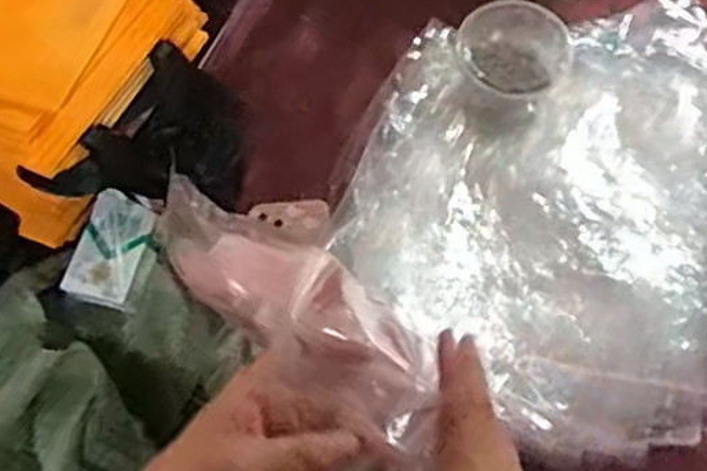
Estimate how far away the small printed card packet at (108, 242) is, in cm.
80.6
